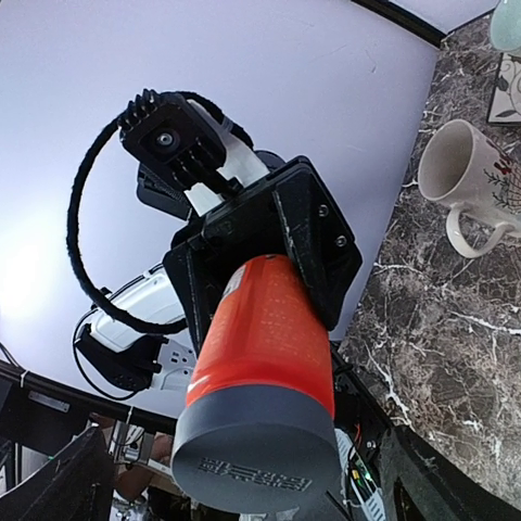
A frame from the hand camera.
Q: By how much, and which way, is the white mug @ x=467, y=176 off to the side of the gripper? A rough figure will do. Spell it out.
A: twenty centimetres right
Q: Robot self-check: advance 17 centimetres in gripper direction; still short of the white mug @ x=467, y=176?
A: yes
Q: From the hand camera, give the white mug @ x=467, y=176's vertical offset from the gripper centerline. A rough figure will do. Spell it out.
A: three centimetres up
